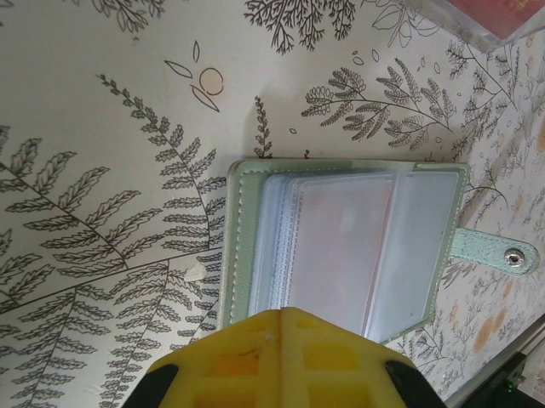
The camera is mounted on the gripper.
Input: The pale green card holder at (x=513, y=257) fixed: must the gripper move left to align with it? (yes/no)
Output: no
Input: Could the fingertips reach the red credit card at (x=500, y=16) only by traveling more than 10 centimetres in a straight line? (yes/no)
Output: yes
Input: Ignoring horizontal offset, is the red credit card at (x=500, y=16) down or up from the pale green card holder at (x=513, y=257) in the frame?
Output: up
